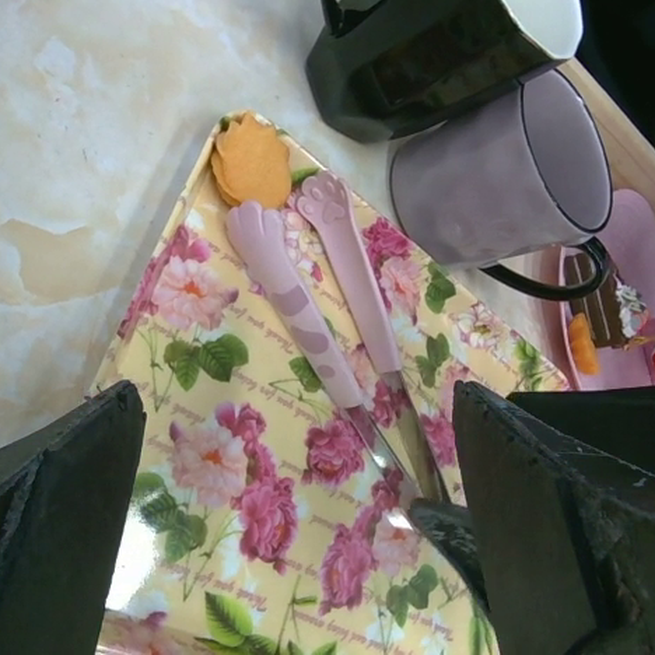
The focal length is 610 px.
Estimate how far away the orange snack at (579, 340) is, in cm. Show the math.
Physical size ≈ 4.1 cm
Edges: (573, 316), (589, 374)
Size in pixels = sqrt((589 - 573)^2 + (374 - 316)^2) = 60 px
Distance = focal length * physical size / size in pixels = 610 * 4.1 / 60 = 41.7 cm
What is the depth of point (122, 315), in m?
0.223
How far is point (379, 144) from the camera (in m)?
0.345
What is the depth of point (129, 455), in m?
0.136
